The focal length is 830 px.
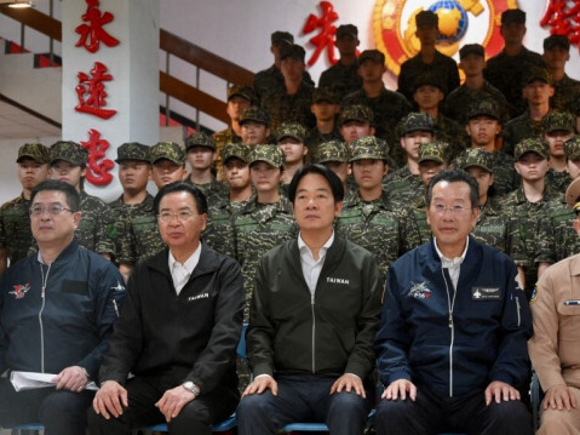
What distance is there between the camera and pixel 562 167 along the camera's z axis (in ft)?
16.9

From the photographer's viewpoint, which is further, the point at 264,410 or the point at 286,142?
the point at 286,142

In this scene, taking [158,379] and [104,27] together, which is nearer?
[158,379]

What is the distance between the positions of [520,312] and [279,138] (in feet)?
8.84

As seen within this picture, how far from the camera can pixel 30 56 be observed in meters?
8.66

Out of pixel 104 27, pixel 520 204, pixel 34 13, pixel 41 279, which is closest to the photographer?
pixel 41 279

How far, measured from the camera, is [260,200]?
480 cm

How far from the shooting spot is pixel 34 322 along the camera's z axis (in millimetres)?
3603

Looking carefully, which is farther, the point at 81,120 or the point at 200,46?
the point at 200,46

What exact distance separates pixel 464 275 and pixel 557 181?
201cm

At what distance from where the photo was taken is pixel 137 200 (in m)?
5.19

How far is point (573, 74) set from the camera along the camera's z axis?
809cm

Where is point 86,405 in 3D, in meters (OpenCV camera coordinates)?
(-0.82, 0.76, 3.39)

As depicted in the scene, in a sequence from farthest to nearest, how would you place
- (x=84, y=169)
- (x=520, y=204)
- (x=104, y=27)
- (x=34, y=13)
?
(x=34, y=13), (x=104, y=27), (x=84, y=169), (x=520, y=204)

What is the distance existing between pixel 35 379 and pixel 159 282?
25.2 inches

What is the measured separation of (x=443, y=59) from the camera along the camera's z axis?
23.7 ft

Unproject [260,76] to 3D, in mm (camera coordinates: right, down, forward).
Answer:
(-254, -1228, 7271)

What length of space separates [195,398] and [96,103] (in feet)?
12.2

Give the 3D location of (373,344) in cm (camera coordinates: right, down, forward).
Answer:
(33, 51, 330)

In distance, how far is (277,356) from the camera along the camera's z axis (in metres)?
3.39

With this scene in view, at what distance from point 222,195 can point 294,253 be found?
6.47ft

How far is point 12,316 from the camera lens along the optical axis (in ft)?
12.0

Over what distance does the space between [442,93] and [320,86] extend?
1132 mm
